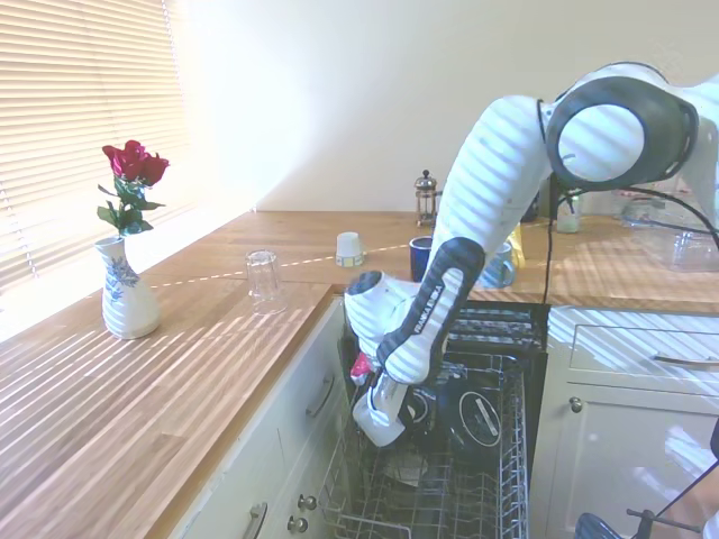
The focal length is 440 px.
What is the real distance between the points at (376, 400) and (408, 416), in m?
0.15
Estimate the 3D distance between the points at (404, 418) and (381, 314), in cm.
27.9
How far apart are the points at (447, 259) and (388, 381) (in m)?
0.30
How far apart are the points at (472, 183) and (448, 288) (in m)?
0.14
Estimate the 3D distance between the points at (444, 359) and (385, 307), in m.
0.14
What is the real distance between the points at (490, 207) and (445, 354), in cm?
22.0
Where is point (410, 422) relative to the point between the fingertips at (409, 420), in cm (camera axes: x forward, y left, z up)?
-1.3, -0.1, 0.0
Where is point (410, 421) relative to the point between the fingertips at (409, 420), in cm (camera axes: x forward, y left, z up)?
-1.7, 0.0, 0.3
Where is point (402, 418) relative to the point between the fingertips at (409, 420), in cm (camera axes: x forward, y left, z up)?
-1.7, 1.5, 1.0
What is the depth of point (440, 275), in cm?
59.5
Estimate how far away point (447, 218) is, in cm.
60.7
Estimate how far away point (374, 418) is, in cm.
77.6
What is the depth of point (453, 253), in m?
0.58
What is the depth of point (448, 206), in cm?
61.0
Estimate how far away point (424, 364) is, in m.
0.64
